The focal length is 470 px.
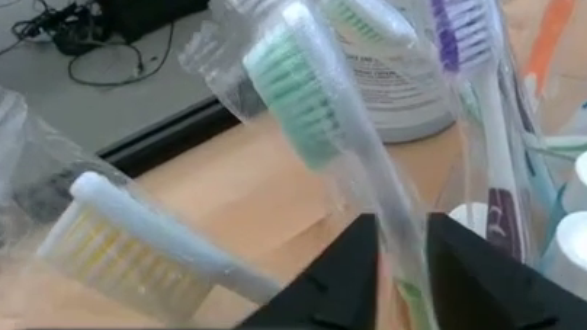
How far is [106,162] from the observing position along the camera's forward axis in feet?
1.062

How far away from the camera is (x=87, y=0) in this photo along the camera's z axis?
7.857ft

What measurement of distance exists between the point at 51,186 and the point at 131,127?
5.129 ft

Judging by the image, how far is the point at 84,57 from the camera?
2.238 metres

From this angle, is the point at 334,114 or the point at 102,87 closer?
the point at 334,114

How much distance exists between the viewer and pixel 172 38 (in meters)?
2.233

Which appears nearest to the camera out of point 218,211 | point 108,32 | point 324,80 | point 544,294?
point 544,294

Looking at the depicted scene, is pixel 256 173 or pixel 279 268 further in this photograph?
pixel 256 173

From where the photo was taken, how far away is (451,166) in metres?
0.287

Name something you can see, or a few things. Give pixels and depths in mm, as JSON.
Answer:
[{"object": "green-bristled toothbrush", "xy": [308, 99], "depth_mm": 113}]

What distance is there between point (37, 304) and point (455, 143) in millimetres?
261

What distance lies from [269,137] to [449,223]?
0.817 ft

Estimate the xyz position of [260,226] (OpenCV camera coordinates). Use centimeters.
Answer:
(-1.8, 3.6, 28.4)

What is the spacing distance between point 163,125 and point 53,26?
2.401 metres

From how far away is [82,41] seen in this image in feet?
7.528

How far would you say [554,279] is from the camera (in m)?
0.137

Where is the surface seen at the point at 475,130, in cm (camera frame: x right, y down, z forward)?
(5.0, -1.0, 12.5)

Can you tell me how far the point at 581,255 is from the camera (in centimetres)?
12.9
